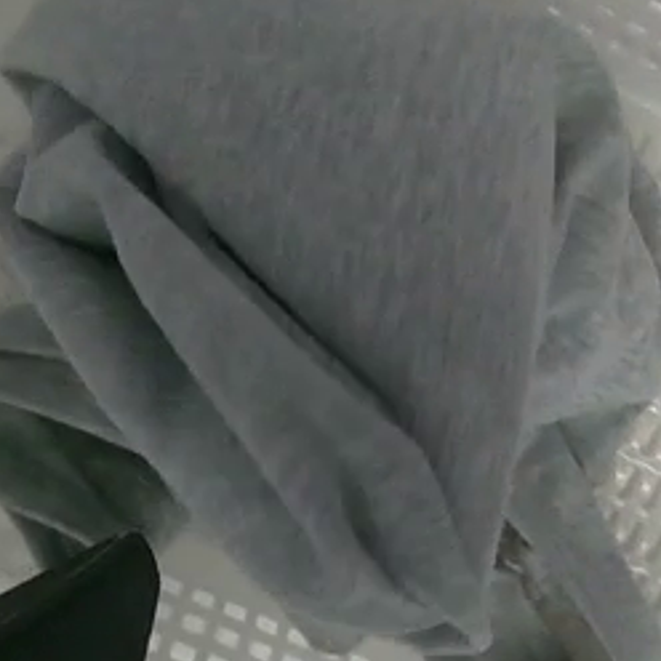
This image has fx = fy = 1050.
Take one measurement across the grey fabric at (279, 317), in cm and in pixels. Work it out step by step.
True size ≈ 17.6 cm
Edge pixels: (12, 266), (653, 389)
Size in the image = √((653 - 12)² + (389 - 266)²) = 653 px
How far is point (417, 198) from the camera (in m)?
0.230
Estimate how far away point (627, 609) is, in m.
0.307
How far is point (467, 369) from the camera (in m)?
0.239
